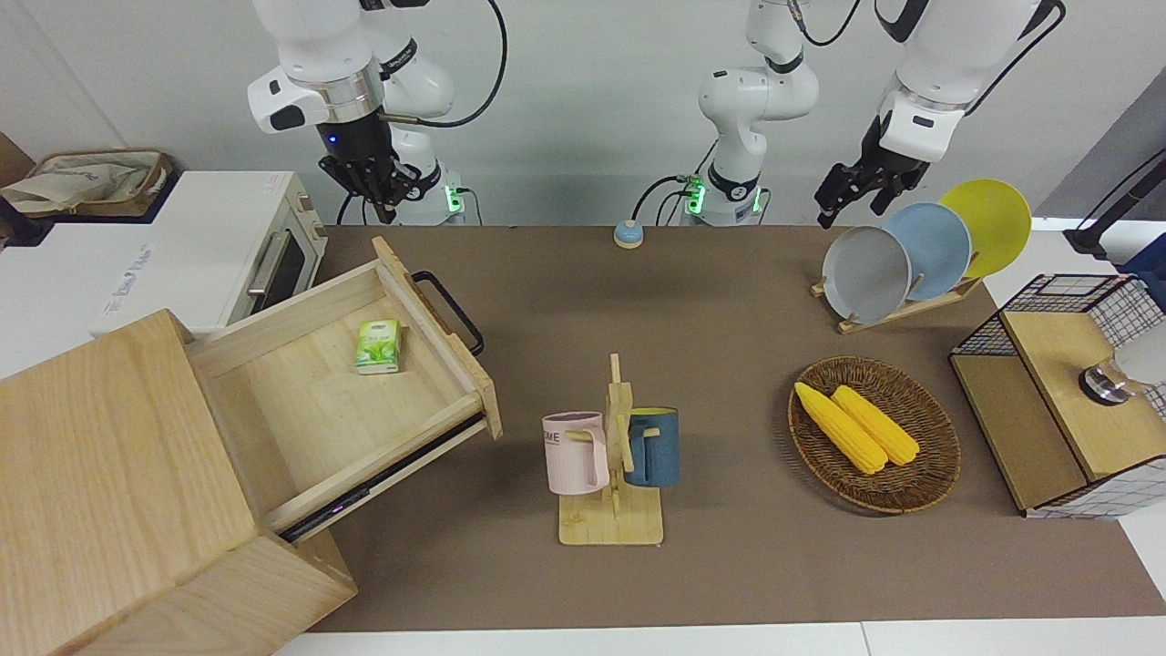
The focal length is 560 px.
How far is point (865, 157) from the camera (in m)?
0.70
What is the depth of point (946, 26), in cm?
55.2
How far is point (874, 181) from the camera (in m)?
0.71
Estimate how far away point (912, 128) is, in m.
0.60
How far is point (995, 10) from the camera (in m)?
0.52
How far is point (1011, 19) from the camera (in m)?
0.52
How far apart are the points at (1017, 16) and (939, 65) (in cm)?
6.9
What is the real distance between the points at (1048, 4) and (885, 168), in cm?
21.3
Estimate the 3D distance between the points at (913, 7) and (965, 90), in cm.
10.3
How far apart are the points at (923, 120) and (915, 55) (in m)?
0.07
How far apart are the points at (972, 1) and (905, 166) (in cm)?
18.8
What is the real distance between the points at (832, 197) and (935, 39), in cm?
20.2
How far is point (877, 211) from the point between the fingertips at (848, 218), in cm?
4.5
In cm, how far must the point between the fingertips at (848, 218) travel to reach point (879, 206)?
4.7
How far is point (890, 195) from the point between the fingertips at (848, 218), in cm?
6.0
